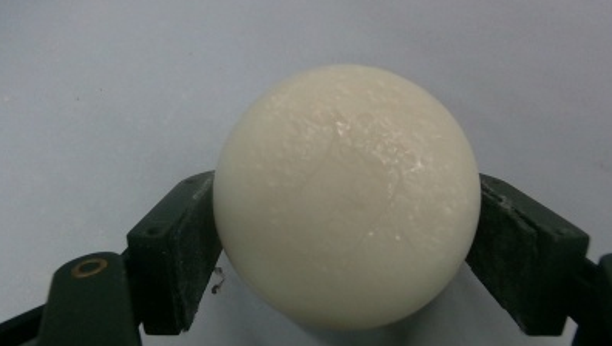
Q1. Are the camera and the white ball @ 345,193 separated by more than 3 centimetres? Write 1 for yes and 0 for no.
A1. 1

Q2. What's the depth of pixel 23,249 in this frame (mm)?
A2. 116 millimetres

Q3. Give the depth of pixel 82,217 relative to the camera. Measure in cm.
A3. 11.6 centimetres

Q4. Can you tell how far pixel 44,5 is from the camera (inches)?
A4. 5.1 inches

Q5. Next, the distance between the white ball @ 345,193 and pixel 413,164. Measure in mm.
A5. 14 millimetres

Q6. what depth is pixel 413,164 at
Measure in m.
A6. 0.062 metres

